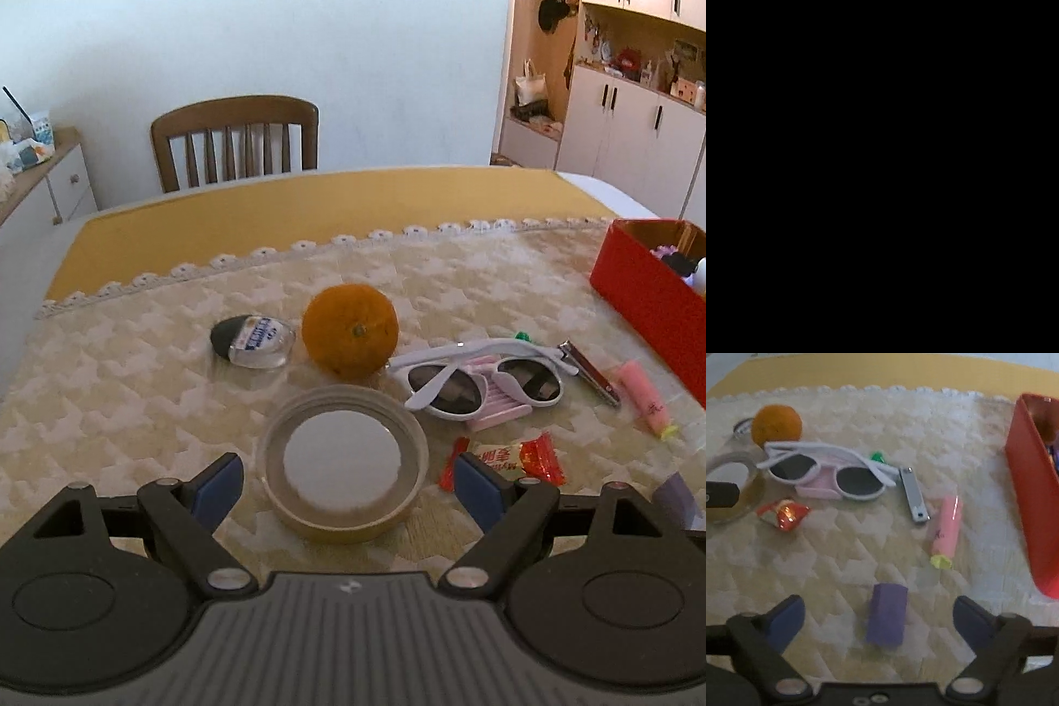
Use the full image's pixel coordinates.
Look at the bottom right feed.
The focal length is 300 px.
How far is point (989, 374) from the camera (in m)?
0.404
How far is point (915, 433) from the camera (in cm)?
30.4
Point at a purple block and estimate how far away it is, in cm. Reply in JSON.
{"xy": [886, 614], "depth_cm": 17.2}
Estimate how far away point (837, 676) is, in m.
0.163
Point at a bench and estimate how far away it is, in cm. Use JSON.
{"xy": [846, 562], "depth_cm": 21.2}
